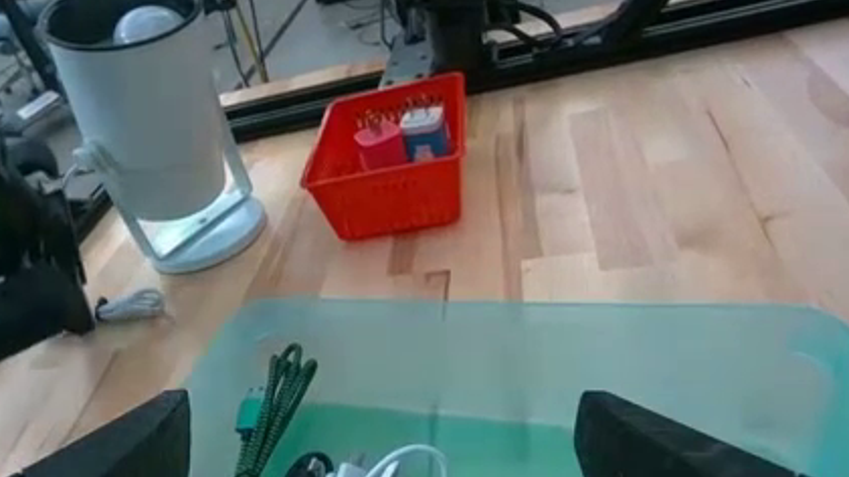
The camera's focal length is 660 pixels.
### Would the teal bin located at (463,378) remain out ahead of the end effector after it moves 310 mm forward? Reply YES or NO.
NO.

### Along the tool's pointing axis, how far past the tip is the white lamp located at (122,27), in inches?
15.0 in.

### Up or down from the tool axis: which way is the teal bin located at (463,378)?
Down.

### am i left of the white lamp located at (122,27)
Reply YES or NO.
NO.

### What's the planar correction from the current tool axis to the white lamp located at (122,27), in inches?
Left by 5.9 in; up by 3.2 in.

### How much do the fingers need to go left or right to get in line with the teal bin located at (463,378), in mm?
Right by 60 mm.

